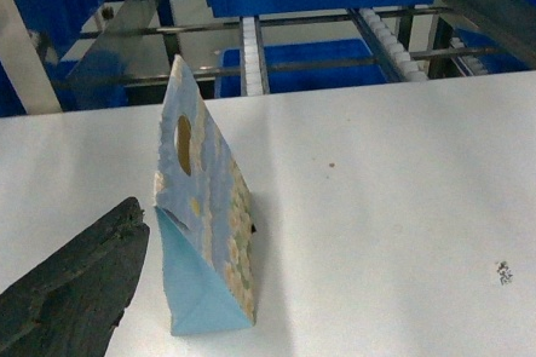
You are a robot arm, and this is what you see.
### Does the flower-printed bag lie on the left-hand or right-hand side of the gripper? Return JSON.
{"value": "left"}

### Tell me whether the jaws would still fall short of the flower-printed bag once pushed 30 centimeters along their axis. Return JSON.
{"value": false}

